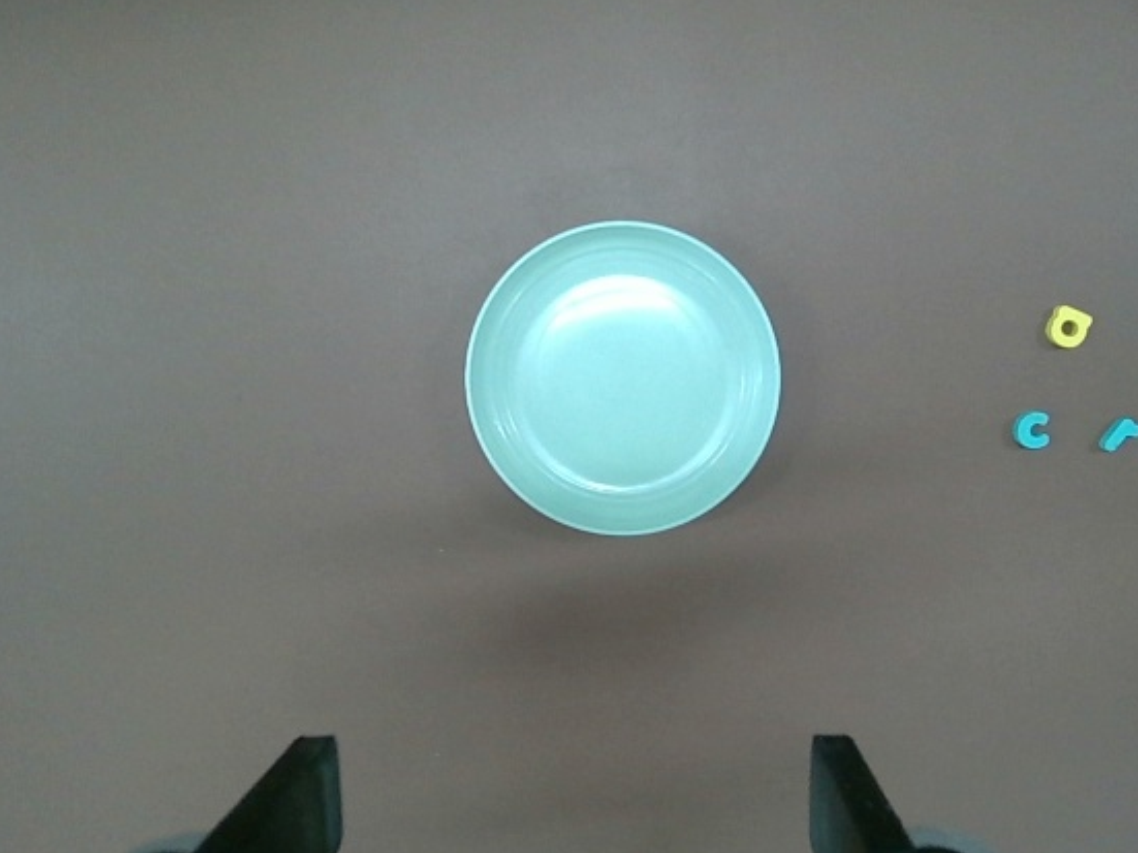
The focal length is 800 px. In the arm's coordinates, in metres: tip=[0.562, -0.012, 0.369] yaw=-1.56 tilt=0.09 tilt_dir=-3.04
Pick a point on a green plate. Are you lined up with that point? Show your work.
Green plate: pixel (624, 374)
Spot straight below the gripper: (607, 446)
Error right in the picture ≈ 0.012 m
Error up in the picture ≈ 0.046 m
Picture right, in the arm's axes = (cos(yaw), sin(yaw)) = (cos(-1.56), sin(-1.56)) = (0.011, -1.000)
Picture up, in the arm's axes = (-sin(yaw), cos(yaw)) = (1.000, 0.011)
Move = error right × picture right + error up × picture up = 0.012 × (0.011, -1.000) + 0.046 × (1.000, 0.011) = (0.046, -0.011) m
Goal = tip + move = (0.562, -0.012) + (0.046, -0.011) = (0.608, -0.023) m
Distance to move = √(0.046² + (-0.011)²) = 0.047 m
Lined up (within 0.02 m)? 0.047 ≥ 0.02, so no
